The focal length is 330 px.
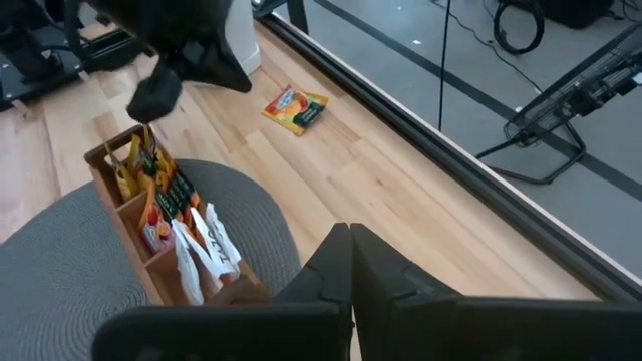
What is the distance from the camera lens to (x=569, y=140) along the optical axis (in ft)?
4.473

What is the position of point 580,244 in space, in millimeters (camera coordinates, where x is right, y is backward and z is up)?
(232, -285, -55)

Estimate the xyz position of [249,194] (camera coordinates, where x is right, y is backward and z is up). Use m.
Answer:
(-0.080, -0.376, -0.013)

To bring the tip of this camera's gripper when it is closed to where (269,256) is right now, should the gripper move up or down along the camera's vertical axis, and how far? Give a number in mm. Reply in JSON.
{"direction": "down", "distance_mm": 56}

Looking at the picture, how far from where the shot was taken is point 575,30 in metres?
1.776

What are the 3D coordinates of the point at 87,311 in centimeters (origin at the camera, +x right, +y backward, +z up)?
(-22.7, -31.7, -12.7)

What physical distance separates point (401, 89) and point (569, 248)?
1499 millimetres

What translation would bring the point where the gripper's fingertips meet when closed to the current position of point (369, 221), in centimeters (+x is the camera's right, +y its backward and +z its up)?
(4.3, -23.0, -2.2)

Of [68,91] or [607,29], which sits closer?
[68,91]

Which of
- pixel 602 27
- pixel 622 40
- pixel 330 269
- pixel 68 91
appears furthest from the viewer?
pixel 602 27

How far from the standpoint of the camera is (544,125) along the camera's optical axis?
113.6 centimetres

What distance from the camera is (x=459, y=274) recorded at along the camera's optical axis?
0.973 feet

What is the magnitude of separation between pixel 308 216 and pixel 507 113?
4.875 ft

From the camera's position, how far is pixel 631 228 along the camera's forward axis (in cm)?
112.7

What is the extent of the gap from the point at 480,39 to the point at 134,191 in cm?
203.9

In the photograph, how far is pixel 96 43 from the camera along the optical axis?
0.586m

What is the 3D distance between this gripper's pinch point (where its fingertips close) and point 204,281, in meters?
0.183

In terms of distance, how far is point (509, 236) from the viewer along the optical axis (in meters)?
0.312

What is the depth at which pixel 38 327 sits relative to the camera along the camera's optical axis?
1.027ft

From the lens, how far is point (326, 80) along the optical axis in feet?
1.574

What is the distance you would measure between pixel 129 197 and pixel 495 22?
79.16 inches

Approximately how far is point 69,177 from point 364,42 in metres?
1.846

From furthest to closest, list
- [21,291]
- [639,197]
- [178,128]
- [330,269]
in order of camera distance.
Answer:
[639,197]
[178,128]
[21,291]
[330,269]

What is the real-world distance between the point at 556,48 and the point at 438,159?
1.892 metres

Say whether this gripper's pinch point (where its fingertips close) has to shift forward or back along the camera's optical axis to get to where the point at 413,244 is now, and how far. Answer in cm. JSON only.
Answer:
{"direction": "forward", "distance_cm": 20.9}

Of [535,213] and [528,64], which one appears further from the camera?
[528,64]

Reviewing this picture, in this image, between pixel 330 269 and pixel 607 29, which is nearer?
pixel 330 269
